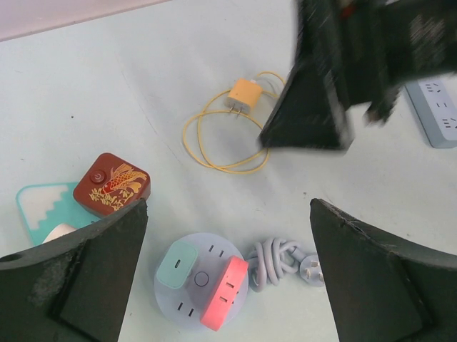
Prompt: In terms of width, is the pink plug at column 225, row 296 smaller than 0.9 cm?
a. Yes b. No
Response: b

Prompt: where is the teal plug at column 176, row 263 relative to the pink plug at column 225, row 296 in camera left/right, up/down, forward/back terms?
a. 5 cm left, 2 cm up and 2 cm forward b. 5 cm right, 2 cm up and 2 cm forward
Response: a

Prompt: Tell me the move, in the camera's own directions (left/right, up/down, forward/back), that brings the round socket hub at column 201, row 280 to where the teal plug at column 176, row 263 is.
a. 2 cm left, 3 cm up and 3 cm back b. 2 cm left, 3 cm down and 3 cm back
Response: a

